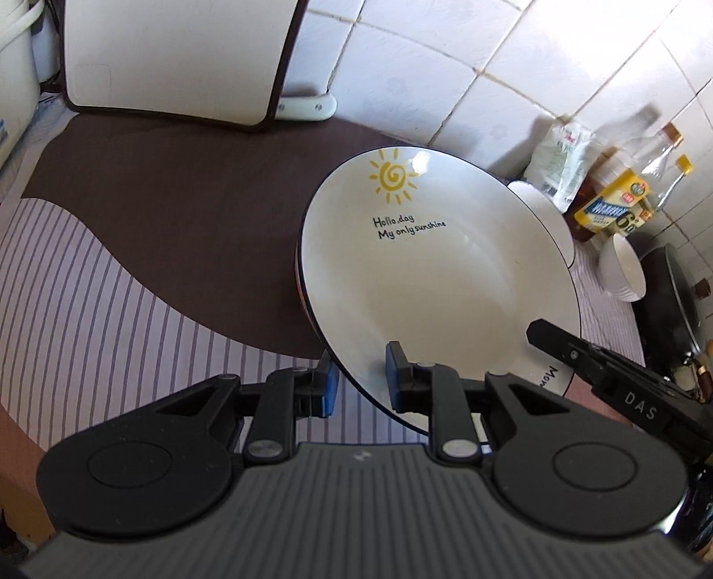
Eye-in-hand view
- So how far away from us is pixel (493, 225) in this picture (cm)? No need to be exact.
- Pixel (493, 225) sits about 22cm away.
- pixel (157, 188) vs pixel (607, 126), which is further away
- Pixel (607, 126) is the more distant one.
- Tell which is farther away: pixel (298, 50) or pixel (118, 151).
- Looks like pixel (298, 50).
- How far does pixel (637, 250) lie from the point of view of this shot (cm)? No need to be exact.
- 58cm.
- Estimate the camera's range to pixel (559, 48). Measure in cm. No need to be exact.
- Its depth is about 26cm.
